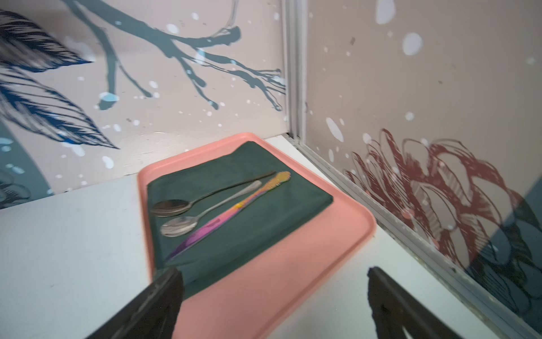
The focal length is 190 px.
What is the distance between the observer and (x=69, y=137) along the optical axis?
0.399 m

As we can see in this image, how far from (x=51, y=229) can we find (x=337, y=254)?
428mm

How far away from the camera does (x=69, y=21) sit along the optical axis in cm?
34.0

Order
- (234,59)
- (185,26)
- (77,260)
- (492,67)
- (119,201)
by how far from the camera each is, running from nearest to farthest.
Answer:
(492,67), (77,260), (119,201), (185,26), (234,59)

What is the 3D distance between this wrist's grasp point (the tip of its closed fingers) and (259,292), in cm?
13.1

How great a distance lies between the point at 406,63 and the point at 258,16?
1.123 feet

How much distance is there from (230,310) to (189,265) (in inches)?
2.40

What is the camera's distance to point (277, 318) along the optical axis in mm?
175

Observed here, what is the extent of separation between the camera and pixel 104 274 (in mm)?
233

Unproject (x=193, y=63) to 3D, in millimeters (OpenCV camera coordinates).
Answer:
(-176, -223, 434)

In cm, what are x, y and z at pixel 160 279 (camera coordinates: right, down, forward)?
(-4.8, 4.5, 8.2)

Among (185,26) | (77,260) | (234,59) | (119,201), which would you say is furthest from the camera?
(234,59)

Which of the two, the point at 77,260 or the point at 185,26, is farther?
the point at 185,26

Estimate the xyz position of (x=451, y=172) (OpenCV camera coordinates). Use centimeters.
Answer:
(23.5, 0.6, 24.7)

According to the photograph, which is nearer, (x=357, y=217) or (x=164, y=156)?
(x=357, y=217)

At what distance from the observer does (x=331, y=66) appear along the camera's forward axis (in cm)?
39.9

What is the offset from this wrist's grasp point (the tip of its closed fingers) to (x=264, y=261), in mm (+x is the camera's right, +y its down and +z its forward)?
(-8, 55, 135)

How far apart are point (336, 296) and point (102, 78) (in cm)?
54.0

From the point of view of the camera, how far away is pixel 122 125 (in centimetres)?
42.8

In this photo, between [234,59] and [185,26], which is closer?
[185,26]

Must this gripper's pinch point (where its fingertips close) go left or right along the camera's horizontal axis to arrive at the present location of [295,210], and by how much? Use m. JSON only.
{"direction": "right", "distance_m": 0.035}

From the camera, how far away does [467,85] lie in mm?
211

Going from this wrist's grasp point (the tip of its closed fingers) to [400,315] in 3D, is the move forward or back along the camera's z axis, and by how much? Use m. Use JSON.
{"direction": "back", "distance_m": 0.024}

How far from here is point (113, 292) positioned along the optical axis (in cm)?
21.5

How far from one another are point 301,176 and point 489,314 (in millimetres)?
265

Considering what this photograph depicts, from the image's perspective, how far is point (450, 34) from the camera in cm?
21.4

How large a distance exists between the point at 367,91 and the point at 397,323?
0.338 meters
